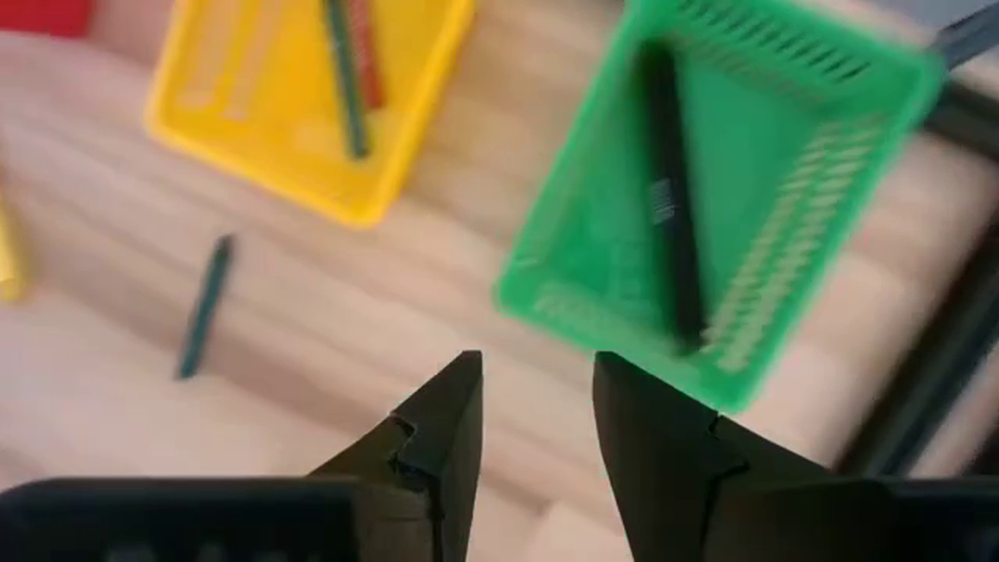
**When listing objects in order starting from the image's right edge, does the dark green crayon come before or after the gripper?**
after

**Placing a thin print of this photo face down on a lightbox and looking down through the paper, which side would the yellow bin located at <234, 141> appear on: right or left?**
right

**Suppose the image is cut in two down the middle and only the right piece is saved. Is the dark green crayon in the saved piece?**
no

